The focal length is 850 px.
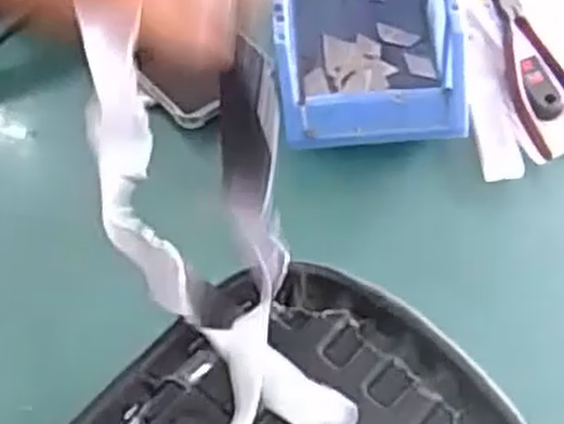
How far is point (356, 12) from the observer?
65.2 cm

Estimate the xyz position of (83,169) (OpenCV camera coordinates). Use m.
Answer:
(-0.135, -0.029, 0.625)

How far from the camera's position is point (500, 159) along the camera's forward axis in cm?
56.6

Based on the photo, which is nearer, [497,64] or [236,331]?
[236,331]

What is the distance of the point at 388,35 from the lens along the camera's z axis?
63.4cm

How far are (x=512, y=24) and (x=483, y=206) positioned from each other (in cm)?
14.9

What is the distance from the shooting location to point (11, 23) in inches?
25.75

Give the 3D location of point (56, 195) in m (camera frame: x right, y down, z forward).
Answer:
(-0.152, -0.010, 0.621)

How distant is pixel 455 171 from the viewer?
57.4cm

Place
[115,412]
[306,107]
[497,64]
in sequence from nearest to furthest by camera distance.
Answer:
[115,412]
[306,107]
[497,64]

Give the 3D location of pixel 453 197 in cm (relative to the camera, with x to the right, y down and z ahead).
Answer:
(11.5, -1.0, 56.3)

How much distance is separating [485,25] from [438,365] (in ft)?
1.044

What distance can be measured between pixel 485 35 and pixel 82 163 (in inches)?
11.84

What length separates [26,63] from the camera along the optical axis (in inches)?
25.19

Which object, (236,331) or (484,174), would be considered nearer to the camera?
(236,331)

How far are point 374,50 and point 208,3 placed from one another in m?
0.304

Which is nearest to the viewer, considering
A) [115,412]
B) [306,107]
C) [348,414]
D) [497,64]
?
[348,414]

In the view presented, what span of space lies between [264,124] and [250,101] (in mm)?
34

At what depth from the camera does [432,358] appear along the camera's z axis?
39.0 cm

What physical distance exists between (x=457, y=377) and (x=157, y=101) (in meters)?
0.310

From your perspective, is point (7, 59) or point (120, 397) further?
point (7, 59)

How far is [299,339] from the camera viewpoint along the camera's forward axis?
0.412m

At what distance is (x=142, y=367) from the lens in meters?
0.406
